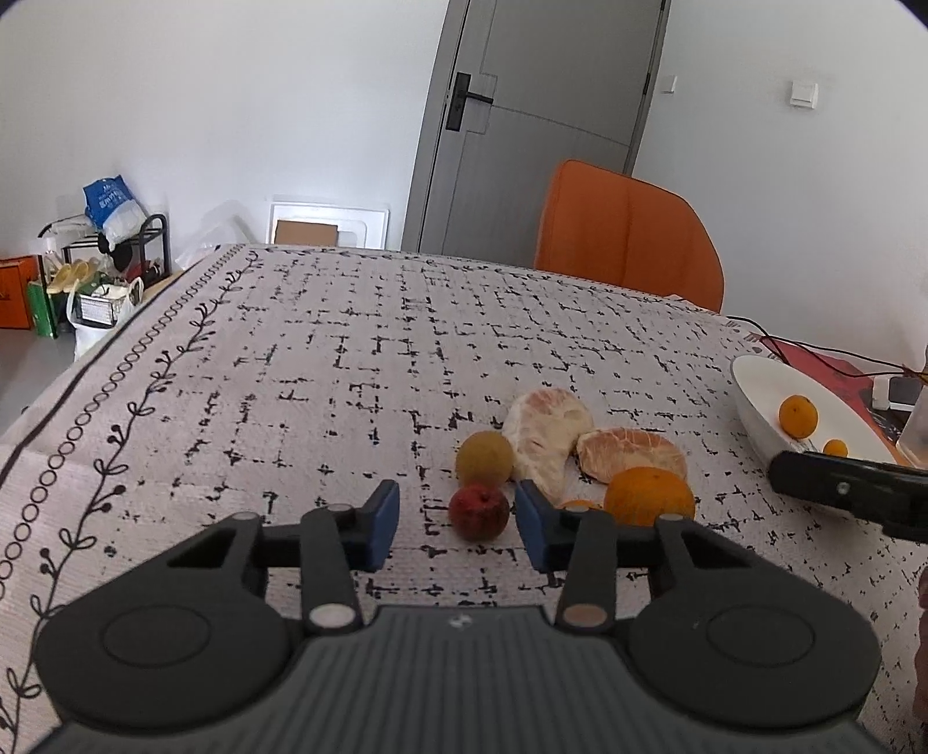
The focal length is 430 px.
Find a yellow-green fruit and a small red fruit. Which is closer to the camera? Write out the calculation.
Yellow-green fruit: at (485, 457), depth ≈ 19.0 cm
Small red fruit: at (478, 514), depth ≈ 16.3 cm
Comparison: 16.3 < 19.0
Closer to the camera: small red fruit
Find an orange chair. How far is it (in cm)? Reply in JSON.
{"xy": [627, 232], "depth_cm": 79.4}
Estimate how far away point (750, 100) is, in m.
0.889
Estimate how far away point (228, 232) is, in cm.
134.9
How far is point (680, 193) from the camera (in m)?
1.307
